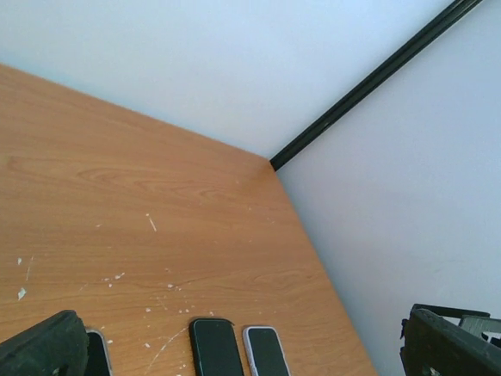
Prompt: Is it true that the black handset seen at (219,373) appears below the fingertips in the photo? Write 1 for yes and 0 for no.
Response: 1.

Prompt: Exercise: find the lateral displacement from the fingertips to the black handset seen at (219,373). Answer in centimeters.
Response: Just about 3.0 centimeters to the left.

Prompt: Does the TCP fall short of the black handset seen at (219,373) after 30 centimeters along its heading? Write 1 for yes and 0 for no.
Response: 0

